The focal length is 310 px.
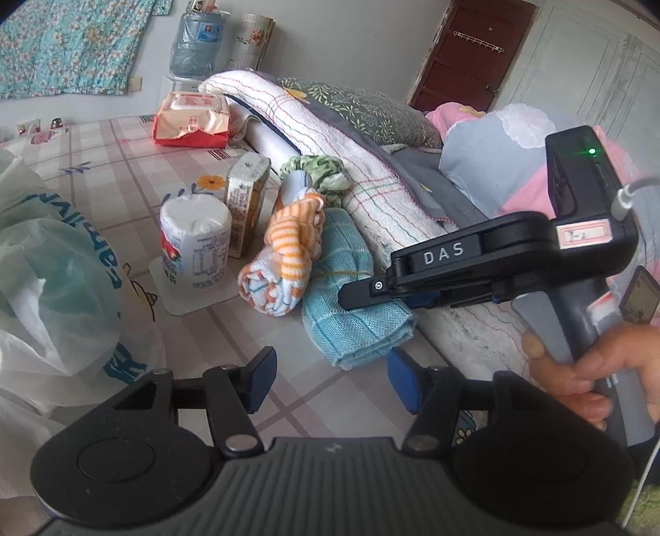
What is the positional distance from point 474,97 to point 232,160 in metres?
2.584

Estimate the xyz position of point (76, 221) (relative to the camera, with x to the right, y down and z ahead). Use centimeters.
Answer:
(-14.9, -3.6, 13.1)

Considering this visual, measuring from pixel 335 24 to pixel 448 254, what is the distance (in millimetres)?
2280

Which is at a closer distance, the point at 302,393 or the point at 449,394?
the point at 449,394

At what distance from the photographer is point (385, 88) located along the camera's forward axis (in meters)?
2.290

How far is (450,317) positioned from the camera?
24.7 centimetres

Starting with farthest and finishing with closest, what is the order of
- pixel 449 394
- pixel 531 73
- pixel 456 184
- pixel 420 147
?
pixel 531 73, pixel 420 147, pixel 456 184, pixel 449 394

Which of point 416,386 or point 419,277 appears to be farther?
point 419,277

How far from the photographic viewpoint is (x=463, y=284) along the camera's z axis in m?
0.162

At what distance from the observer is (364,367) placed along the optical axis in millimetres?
213

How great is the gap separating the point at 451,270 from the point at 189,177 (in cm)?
31.0

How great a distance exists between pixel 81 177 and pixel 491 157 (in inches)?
22.33

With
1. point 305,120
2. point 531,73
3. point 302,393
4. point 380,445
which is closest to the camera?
point 380,445

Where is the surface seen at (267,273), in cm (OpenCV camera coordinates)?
(-4.2, -0.6, 19.4)

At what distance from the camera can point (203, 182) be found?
320 mm

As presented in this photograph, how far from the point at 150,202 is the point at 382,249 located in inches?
9.38

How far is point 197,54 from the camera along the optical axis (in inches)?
44.72

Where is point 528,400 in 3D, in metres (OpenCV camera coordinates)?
(0.057, 0.035, 0.073)

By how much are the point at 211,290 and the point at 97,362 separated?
4.32 inches

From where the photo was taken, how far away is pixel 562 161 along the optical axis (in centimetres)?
12.5

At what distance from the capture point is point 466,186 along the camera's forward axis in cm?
47.2

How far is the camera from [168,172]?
1.034ft

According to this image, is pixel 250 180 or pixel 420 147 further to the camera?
pixel 420 147
